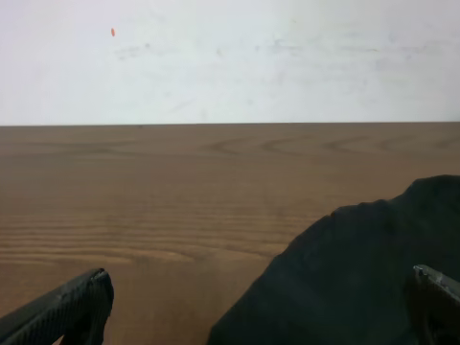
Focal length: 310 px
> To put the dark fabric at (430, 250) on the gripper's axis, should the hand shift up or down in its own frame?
down
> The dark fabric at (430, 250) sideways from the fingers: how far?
right by 7.1 in
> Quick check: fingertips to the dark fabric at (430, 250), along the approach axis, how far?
7.4 in
